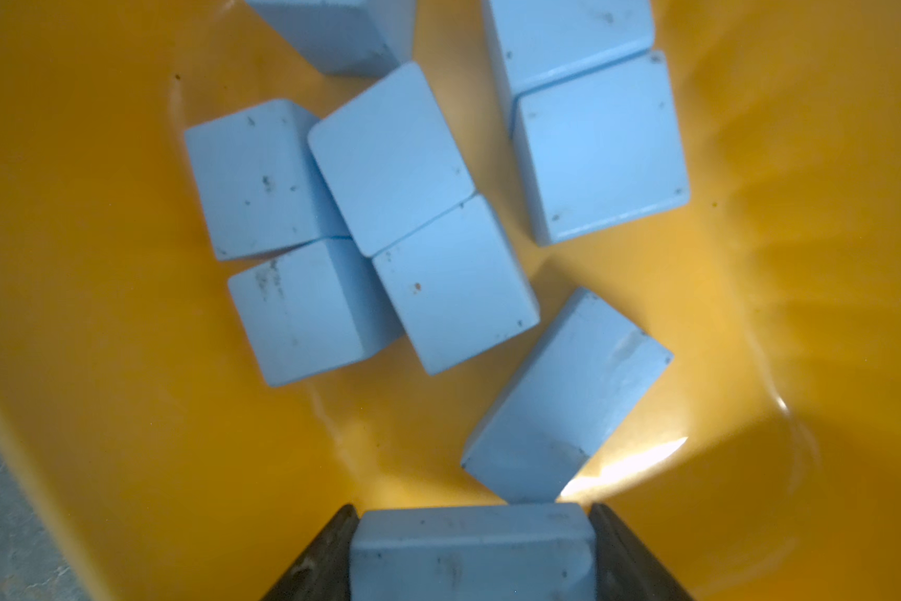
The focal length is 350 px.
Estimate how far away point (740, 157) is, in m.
0.089
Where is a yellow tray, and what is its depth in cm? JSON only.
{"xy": [788, 468], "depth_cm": 10.7}
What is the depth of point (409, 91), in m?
0.077
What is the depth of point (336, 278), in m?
0.085
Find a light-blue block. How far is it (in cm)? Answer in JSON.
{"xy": [467, 564], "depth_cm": 8.1}
